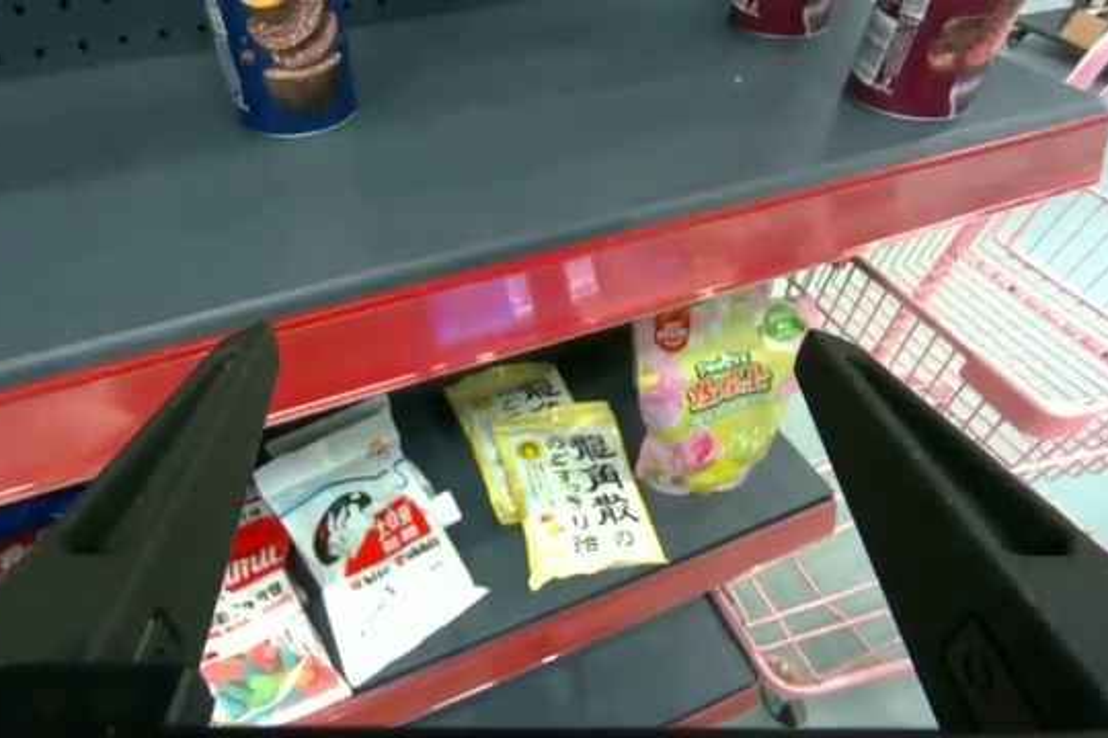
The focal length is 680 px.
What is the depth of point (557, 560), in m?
0.616
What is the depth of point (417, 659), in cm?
57.7
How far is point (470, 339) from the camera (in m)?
0.287
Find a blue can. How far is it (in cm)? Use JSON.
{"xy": [280, 37], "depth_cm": 32.4}
